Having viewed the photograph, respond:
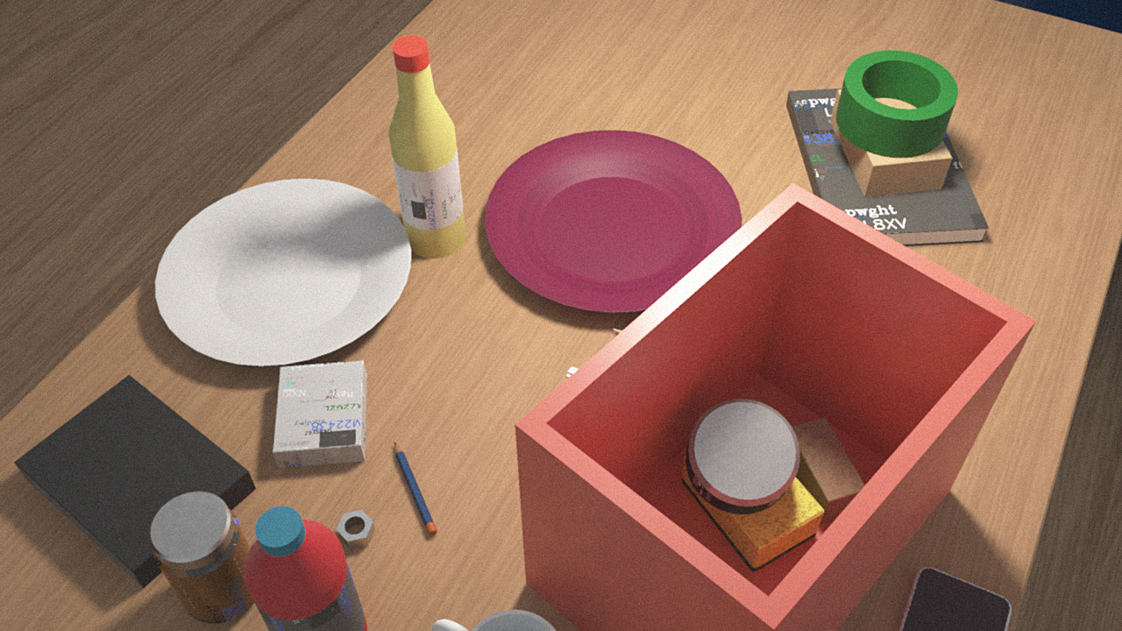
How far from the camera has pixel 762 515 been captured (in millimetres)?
848

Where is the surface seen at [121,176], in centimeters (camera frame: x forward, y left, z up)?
(207.6, 83.3, 26.3)

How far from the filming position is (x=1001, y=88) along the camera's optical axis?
124.7cm

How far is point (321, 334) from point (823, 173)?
0.531m

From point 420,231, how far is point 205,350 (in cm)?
22.8

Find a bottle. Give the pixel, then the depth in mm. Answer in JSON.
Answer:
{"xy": [301, 576], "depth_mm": 719}

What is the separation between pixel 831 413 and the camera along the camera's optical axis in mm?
941

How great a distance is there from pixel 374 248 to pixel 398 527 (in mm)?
307

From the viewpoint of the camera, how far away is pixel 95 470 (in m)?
0.894

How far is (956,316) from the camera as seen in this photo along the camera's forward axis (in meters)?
0.772

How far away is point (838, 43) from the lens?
1.303 meters

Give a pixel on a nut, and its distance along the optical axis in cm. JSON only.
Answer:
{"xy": [353, 521], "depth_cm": 88.8}

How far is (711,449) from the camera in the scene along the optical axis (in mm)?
835

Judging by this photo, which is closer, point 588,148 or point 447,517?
point 447,517

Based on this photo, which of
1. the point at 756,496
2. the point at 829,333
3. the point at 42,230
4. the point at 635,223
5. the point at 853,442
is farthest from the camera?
the point at 42,230

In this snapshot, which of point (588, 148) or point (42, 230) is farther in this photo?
point (42, 230)

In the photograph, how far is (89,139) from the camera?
84.42 inches

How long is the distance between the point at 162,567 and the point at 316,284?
1.153ft

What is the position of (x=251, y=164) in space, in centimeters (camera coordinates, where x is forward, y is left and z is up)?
(209.5, 59.2, 28.9)
